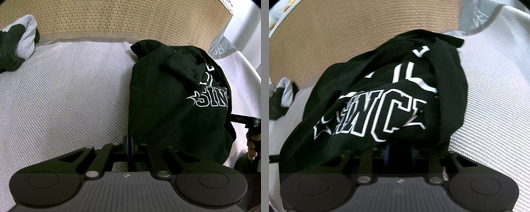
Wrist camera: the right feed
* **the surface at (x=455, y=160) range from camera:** 69 millimetres
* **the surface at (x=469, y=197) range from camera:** 36 millimetres
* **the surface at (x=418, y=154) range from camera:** 84 millimetres
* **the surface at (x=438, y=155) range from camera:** 78 millimetres
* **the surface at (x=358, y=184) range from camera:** 49 millimetres
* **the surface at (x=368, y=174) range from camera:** 56 millimetres
